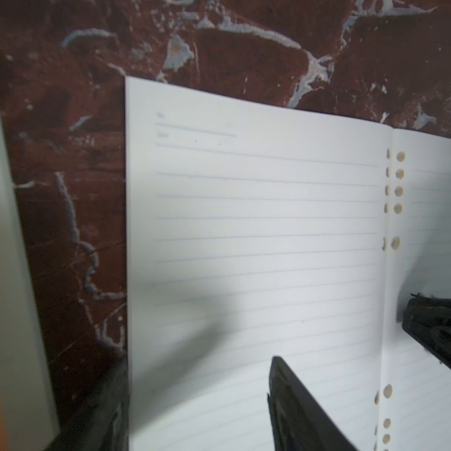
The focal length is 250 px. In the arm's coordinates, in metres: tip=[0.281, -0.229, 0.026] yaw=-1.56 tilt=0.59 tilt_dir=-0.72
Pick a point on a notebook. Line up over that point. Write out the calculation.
Notebook: at (298, 217)
Spot straight below the gripper: (186, 350)
Offset right in the image ≈ 0.057 m
Offset up in the image ≈ 0.052 m
Image right, in the arm's axes = (cos(yaw), sin(yaw)) = (cos(-1.56), sin(-1.56)) = (0.011, -1.000)
Image up, in the arm's axes = (-sin(yaw), cos(yaw)) = (1.000, 0.011)
Move = offset right * image right + offset up * image up = 0.057 * (0.011, -1.000) + 0.052 * (1.000, 0.011) = (0.053, -0.056) m
Target = tip + move = (0.281, -0.229) + (0.053, -0.056) = (0.334, -0.285) m
Length of the move = sqrt(0.053^2 + (-0.056)^2) = 0.077 m
Lined up before the move (within 0.02 m)? 0.077 >= 0.02, so no
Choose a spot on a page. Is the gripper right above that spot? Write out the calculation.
Page: at (448, 180)
Spot straight below the gripper: (186, 350)
Offset right in the image ≈ 0.186 m
Offset up in the image ≈ 0.075 m
Image right, in the arm's axes = (cos(yaw), sin(yaw)) = (cos(-1.56), sin(-1.56)) = (0.011, -1.000)
Image up, in the arm's axes = (-sin(yaw), cos(yaw)) = (1.000, 0.011)
Move = offset right * image right + offset up * image up = 0.186 * (0.011, -1.000) + 0.075 * (1.000, 0.011) = (0.077, -0.185) m
Target = tip + move = (0.281, -0.229) + (0.077, -0.185) = (0.358, -0.414) m
Length of the move = sqrt(0.077^2 + (-0.185)^2) = 0.200 m
Lined up (within 0.02 m)? 0.200 >= 0.02, so no
